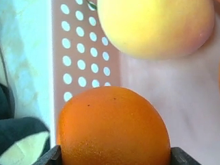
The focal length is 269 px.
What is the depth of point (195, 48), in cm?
20.4
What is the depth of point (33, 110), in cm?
35.3
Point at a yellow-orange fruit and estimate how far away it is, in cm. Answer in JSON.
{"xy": [154, 1], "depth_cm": 16.8}
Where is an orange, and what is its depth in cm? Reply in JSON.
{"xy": [114, 155], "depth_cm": 11.8}
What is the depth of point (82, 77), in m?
0.228
